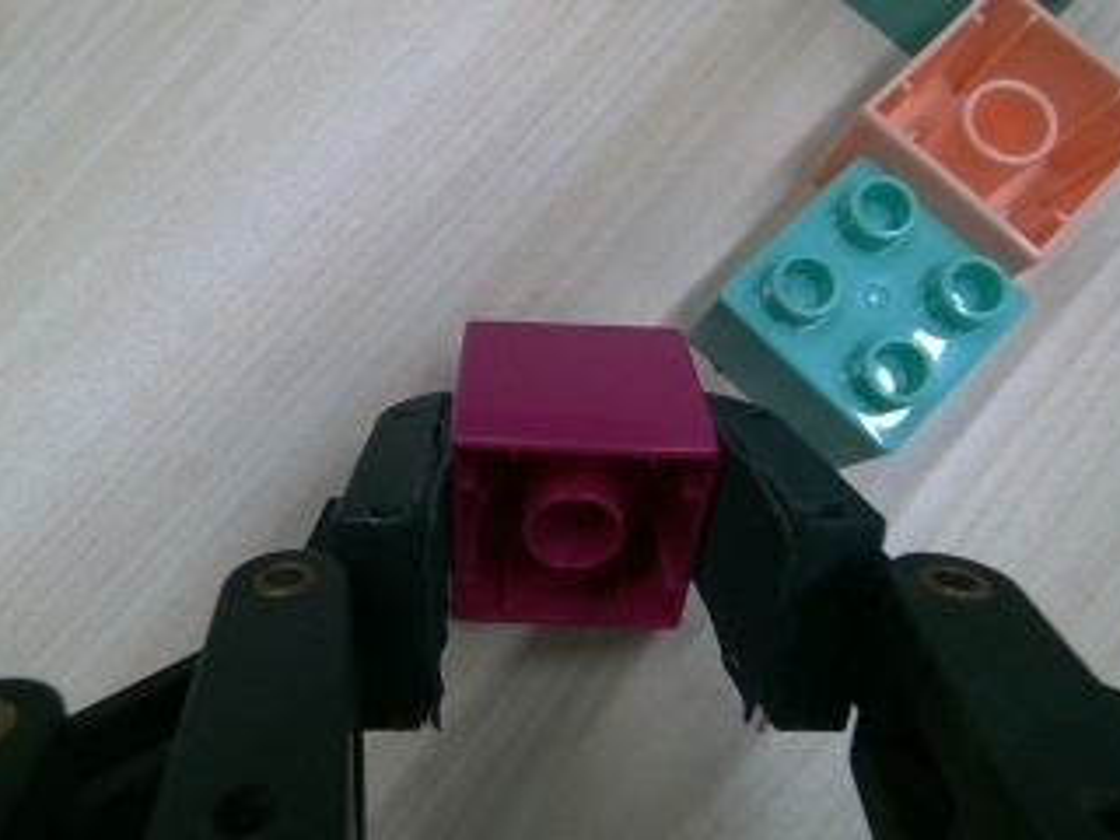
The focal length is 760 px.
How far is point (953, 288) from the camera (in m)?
0.104
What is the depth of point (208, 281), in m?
0.124
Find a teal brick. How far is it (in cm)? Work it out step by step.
Position in the image: (859, 316)
Edge pixels: (775, 241), (943, 395)
Span in the image = √((943 - 775)² + (395 - 241)²) = 228 px
Actual span ≈ 3.0 cm
Depth = focal length × actual span / span in the image = 760 × 3.0 / 228 = 10.0 cm
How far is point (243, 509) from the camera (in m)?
0.117
